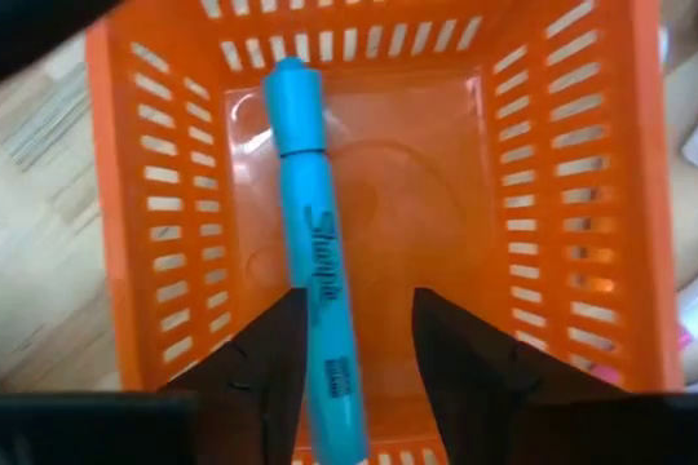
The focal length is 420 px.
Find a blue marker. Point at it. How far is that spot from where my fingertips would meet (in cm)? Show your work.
Where the fingertips would meet: at (363, 309), depth ≈ 11.0 cm
Blue marker: at (294, 82), depth ≈ 12.3 cm
Forward = object depth - fingertip depth = 12.3 - 11.0 = 1.3 cm
Right of the fingertips ≈ -1.9 cm
Down from the fingertips ≈ -6.5 cm
Total distance = √(forward² + right² + down²) = √(1.3² + (-1.9)² + (-6.5)²) = 6.9 cm
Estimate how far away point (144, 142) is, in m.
0.098
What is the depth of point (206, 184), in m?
0.128
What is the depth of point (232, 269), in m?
0.139
